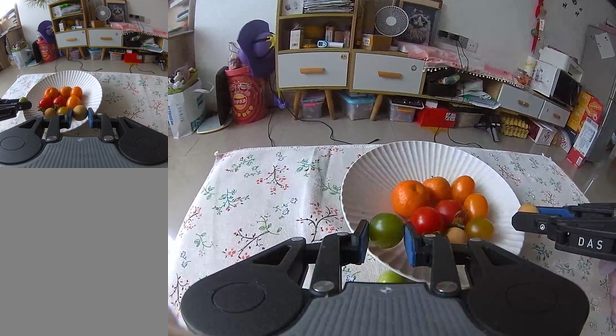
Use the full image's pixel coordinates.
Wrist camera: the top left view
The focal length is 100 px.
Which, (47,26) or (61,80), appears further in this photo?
(47,26)

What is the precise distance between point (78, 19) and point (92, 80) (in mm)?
1099

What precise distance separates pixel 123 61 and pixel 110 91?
3.089 ft

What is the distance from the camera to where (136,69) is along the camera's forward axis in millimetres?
919

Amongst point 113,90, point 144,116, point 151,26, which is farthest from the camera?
point 151,26

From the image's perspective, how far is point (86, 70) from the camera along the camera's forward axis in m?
1.008

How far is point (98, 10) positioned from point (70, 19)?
14.70 inches

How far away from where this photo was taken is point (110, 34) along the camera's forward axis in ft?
2.944

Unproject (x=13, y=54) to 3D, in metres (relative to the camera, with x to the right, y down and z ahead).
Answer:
(-1.128, -0.490, 1.188)

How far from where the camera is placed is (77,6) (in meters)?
0.754

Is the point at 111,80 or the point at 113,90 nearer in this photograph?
the point at 113,90

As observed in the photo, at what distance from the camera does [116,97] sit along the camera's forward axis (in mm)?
257

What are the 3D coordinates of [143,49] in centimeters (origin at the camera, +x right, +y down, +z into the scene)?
(68.4, -39.5, 89.1)

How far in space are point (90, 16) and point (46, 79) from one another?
99.8cm

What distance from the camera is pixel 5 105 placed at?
12.5 centimetres

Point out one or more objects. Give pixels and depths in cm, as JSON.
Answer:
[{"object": "desk fan", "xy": [103, 13], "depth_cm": 84.9}, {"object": "brown longan", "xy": [80, 112], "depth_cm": 12.7}, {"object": "floral tablecloth", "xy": [139, 93], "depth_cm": 25.5}, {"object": "red canister", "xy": [47, 53], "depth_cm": 121.8}]

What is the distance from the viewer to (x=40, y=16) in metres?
1.050

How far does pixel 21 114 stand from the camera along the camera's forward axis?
0.240 m
